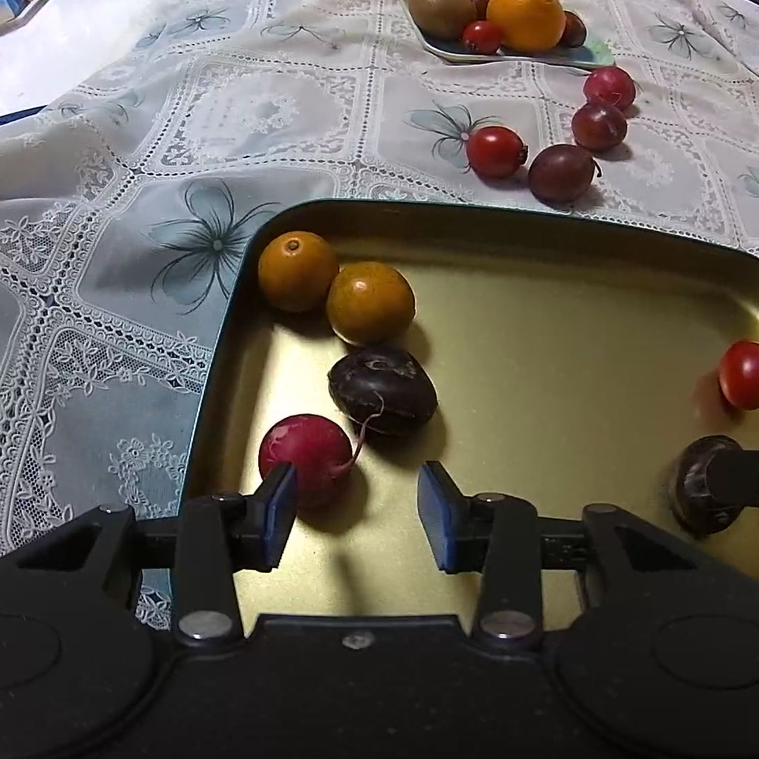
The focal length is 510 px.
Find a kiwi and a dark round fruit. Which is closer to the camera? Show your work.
Kiwi: pixel (443, 9), depth ≈ 36.0 cm
Dark round fruit: pixel (382, 381), depth ≈ 20.1 cm
Compare the depths: 20.1 < 36.0
Closer: dark round fruit
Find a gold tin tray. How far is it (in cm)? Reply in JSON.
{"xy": [569, 344], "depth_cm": 24.3}
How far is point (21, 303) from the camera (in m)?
0.183
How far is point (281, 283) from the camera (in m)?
0.225
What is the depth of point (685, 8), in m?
0.539
